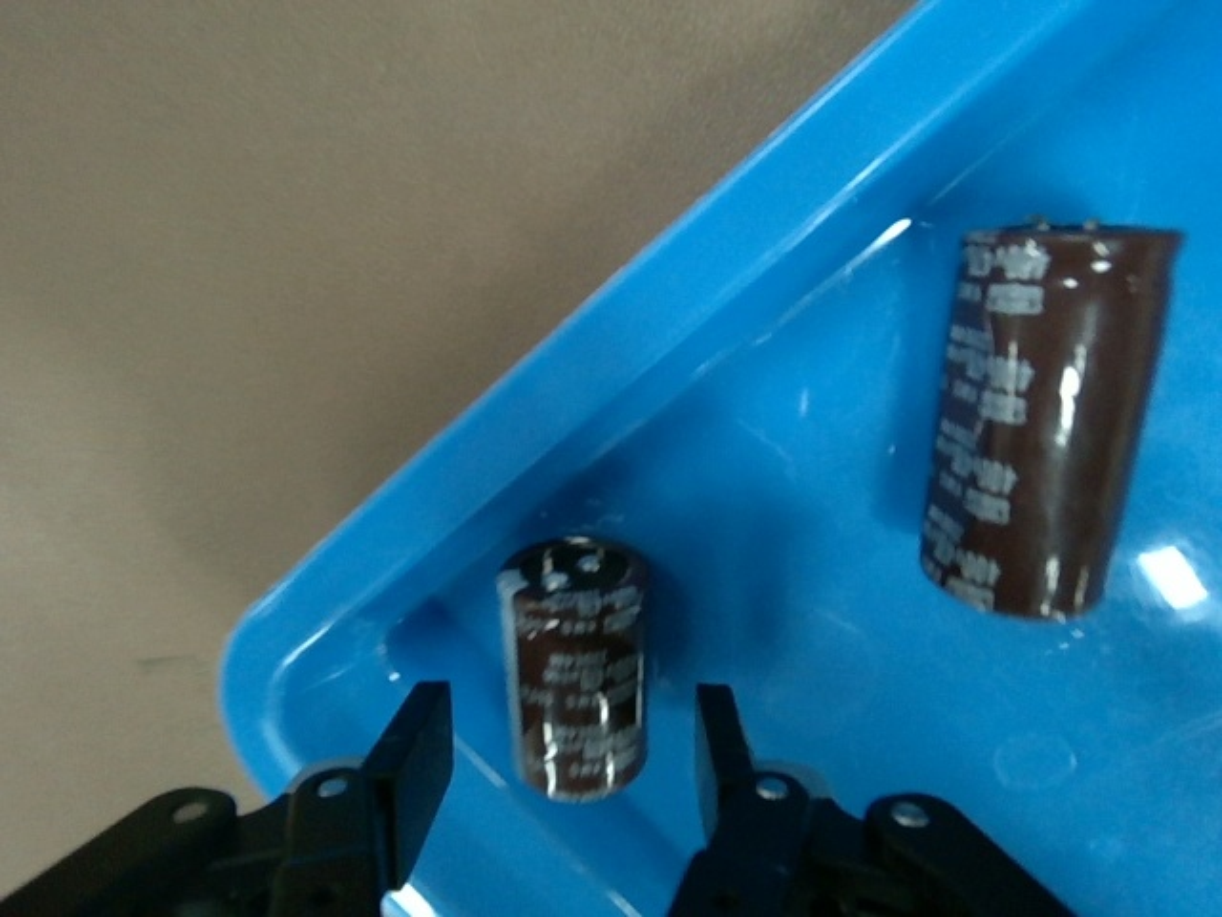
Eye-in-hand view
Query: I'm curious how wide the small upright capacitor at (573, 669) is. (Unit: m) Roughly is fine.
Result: 0.03 metres
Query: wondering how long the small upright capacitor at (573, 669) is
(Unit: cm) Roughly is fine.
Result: 5 centimetres
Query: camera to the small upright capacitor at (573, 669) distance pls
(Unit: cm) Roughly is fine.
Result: 13 centimetres
